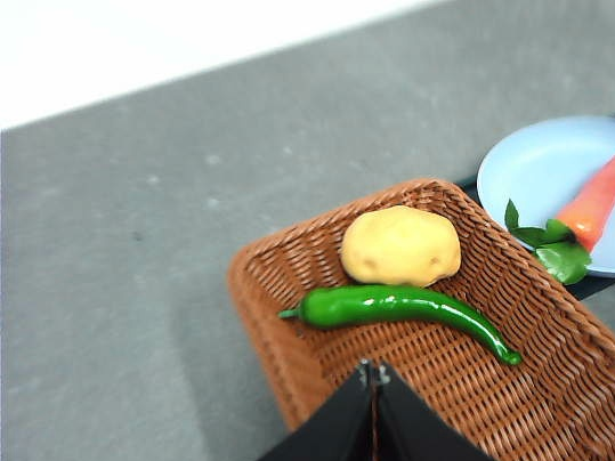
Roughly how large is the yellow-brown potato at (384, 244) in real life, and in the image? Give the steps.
True size ≈ 8.7 cm
Edges: (343, 241), (460, 250)
Size in pixels = √((460 - 343)² + (250 - 241)²) = 117 px
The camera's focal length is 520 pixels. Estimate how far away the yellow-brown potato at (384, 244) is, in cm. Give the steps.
Depth = focal length × true size / size in pixels = 520 × 8.7 / 117 = 38.7 cm
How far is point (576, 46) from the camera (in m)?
0.64
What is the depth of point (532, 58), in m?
0.63
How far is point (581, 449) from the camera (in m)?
0.32
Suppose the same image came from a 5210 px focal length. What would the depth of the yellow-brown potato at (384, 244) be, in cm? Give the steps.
Depth = focal length × true size / size in pixels = 5210 × 8.7 / 117 = 387.4 cm
